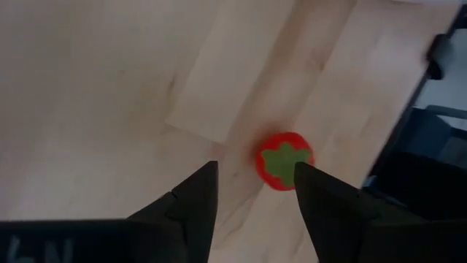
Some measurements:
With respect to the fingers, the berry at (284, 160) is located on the right.
